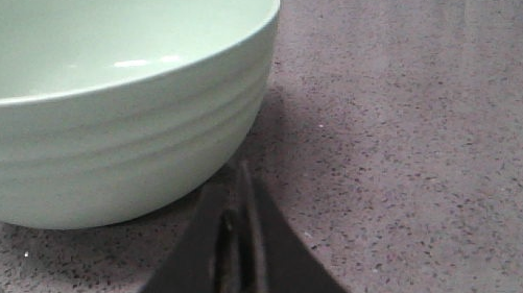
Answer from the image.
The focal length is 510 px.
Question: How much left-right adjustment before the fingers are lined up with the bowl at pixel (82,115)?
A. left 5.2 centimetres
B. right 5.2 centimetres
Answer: A.

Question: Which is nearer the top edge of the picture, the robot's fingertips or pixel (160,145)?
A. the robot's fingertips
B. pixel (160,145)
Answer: B.

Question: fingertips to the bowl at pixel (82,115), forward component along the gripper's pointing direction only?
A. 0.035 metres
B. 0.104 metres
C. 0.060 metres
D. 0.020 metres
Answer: C.

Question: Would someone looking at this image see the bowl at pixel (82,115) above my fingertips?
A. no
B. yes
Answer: B.

